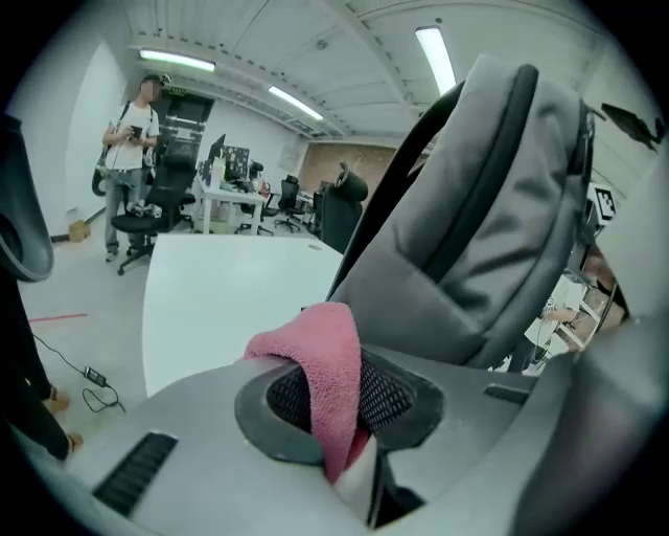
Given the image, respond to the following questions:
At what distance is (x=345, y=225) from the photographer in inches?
38.81

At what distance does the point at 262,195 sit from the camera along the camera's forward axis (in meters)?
2.268

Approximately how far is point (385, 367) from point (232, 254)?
0.444 meters

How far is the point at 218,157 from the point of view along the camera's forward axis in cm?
105.6

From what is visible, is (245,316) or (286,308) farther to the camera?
(286,308)

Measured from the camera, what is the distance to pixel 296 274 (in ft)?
1.375

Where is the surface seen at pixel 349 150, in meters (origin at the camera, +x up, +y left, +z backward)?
(3.077, -0.339, -3.600)

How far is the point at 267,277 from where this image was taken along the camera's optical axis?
0.355 meters

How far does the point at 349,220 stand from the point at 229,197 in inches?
43.78

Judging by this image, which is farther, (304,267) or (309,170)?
(309,170)

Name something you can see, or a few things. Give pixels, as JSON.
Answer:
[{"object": "pink cloth", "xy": [319, 347]}]

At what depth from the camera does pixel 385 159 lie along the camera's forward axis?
3.084 m

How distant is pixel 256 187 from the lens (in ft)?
7.071

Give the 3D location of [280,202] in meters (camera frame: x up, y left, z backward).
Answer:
(1.526, 1.309, -3.454)

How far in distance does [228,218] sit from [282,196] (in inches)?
64.72

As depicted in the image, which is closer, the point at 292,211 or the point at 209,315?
the point at 209,315

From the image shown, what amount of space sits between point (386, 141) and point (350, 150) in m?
1.025

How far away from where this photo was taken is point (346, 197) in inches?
34.63
